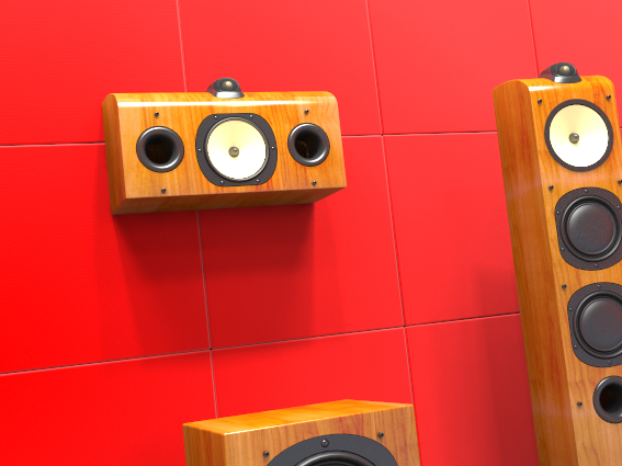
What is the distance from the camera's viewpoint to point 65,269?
2230mm

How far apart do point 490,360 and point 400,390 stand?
271 mm

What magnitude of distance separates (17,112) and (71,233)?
30cm

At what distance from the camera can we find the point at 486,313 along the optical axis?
8.38 feet

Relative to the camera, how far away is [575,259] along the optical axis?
2057mm

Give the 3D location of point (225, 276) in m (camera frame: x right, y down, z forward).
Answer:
(-0.20, 0.10, 2.34)

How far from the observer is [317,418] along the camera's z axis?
1.74m

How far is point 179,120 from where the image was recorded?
6.95 ft

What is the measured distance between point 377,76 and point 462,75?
25cm

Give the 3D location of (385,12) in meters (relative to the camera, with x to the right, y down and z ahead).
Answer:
(0.20, -0.59, 2.57)

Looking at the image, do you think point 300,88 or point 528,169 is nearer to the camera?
point 528,169

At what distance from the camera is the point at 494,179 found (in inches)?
103

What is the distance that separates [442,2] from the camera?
8.64 ft

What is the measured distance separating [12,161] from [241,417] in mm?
781

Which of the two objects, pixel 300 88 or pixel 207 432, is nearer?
pixel 207 432

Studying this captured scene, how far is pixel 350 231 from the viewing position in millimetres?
2459

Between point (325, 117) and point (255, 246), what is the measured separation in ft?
1.21

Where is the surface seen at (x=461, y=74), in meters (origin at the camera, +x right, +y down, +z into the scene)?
(0.41, -0.43, 2.62)

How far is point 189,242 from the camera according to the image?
2.32 m

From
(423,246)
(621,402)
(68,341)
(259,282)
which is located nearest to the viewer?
(621,402)

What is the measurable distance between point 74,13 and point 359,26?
2.34ft

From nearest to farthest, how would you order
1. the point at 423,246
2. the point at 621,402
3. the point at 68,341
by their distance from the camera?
the point at 621,402
the point at 68,341
the point at 423,246

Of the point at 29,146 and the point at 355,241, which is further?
the point at 355,241
